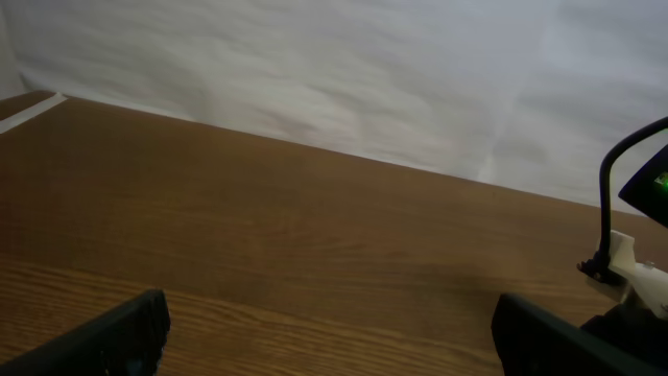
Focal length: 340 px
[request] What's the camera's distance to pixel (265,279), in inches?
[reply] Roughly 13.3 inches.
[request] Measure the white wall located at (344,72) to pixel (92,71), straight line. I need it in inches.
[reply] Roughly 17.9 inches.
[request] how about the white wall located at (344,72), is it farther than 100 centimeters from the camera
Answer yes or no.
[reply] No.
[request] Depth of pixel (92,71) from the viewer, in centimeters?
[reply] Roughly 60.3 centimeters.
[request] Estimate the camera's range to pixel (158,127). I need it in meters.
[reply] Roughly 0.584 meters.
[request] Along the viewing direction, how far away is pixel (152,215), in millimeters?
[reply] Roughly 387 millimeters.
